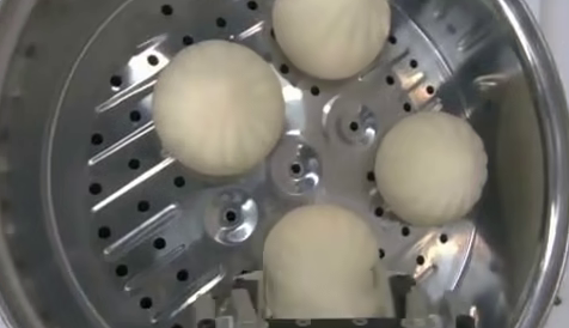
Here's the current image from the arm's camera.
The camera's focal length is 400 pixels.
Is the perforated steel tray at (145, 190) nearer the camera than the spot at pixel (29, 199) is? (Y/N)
N
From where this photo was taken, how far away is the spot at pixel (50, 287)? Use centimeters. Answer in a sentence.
In this image, the depth of the spot at pixel (50, 287) is roughly 20.2 cm.
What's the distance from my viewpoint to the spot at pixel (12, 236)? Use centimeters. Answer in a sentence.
The camera is separated from the spot at pixel (12, 236) by 16.1 cm.
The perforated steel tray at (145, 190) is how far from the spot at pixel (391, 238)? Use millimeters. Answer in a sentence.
Measured point to point, the spot at pixel (391, 238) and the perforated steel tray at (145, 190) are 160 mm apart.
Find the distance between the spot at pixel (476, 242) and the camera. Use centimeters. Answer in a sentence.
From where the picture was taken, the spot at pixel (476, 242) is about 24.9 cm away.
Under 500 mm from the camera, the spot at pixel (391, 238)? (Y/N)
Y
